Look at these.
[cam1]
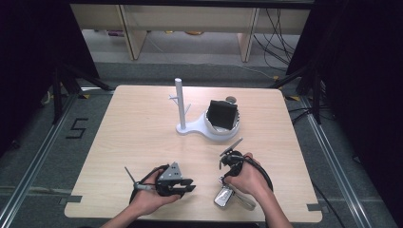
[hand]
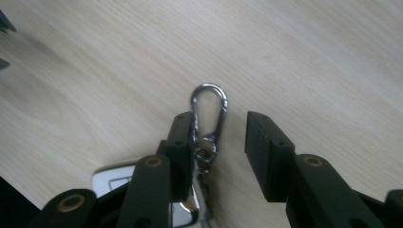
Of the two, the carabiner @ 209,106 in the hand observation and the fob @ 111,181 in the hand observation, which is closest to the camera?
The fob

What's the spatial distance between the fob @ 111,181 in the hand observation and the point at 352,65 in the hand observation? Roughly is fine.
Roughly 14 centimeters

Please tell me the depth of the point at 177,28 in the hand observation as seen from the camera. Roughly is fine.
Roughly 12 centimeters

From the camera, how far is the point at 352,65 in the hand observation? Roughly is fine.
Roughly 11 centimeters

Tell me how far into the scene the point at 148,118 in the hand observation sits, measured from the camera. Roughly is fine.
Roughly 13 centimeters

